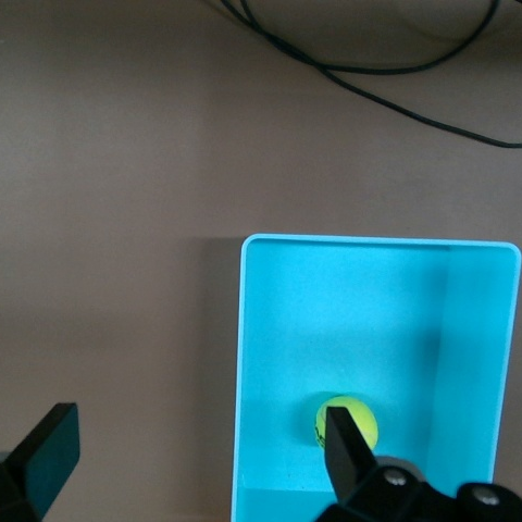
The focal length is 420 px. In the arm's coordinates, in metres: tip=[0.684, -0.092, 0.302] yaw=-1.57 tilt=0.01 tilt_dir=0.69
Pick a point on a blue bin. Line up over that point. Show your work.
Blue bin: pixel (398, 325)
Spot straight below the gripper: (222, 288)
Gap right in the picture: about 0.195 m
Gap up in the picture: about -0.044 m
Picture right, in the arm's axes = (cos(yaw), sin(yaw)) = (cos(-1.57), sin(-1.57)) = (0.001, -1.000)
Picture up, in the arm's axes = (-sin(yaw), cos(yaw)) = (1.000, 0.001)
Move = gap right * picture right + gap up * picture up = 0.195 * (0.001, -1.000) + (-0.044) * (1.000, 0.001) = (-0.044, -0.195) m
New position = tip + move = (0.684, -0.092) + (-0.044, -0.195) = (0.640, -0.287) m
Length of the move = sqrt((-0.044)^2 + (-0.195)^2) = 0.200 m
Lined up already (within 0.02 m)? 0.200 >= 0.02, so no
